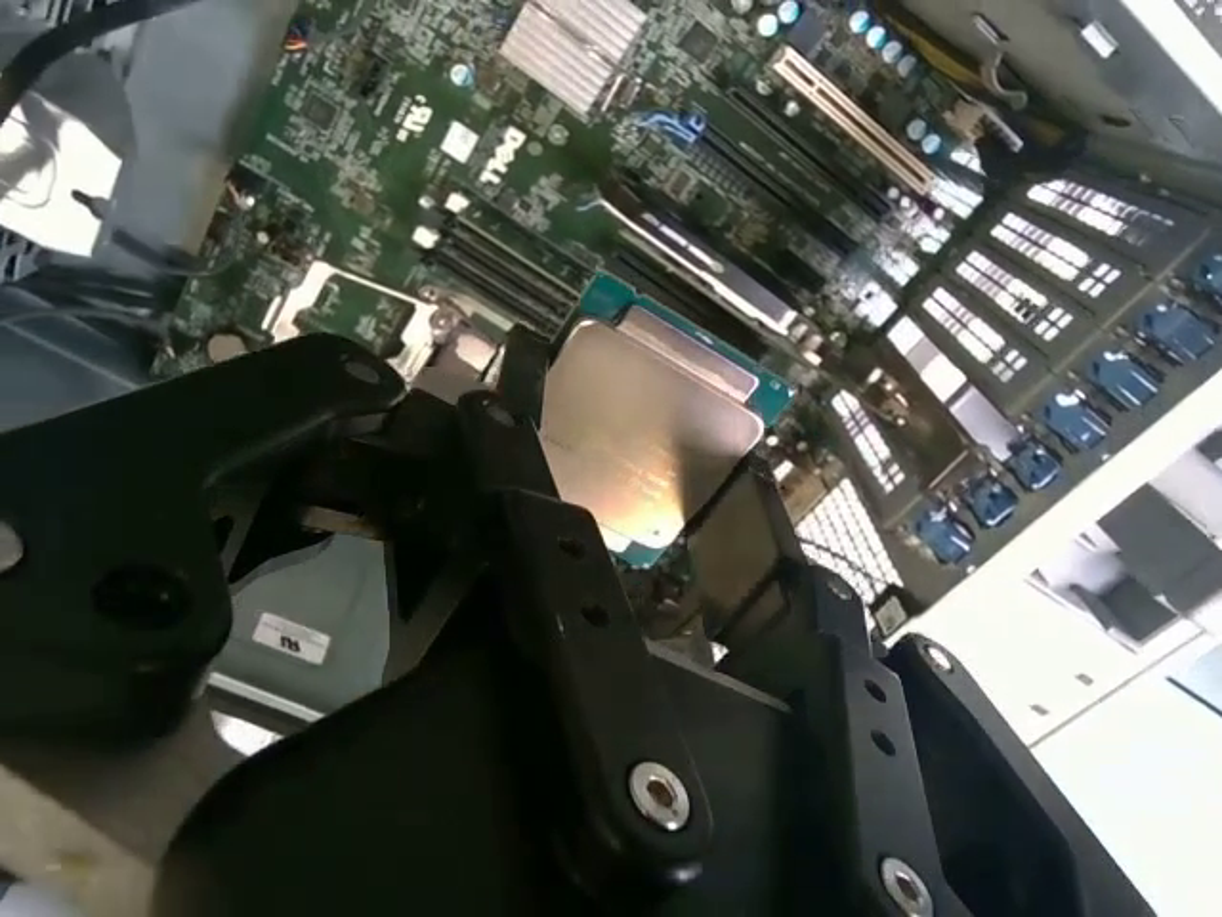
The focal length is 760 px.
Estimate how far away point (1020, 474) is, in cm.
27.6
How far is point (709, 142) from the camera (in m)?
0.317
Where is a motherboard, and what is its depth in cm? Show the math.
Pixel: (468, 157)
Edges: (226, 183), (928, 190)
Apparent size = sqrt((928 - 226)^2 + (190 - 183)^2) = 702 px
Physical size ≈ 30.5 cm
Depth = focal length * physical size / apparent size = 760 * 30.5 / 702 = 33.0 cm
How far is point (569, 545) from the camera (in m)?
0.089
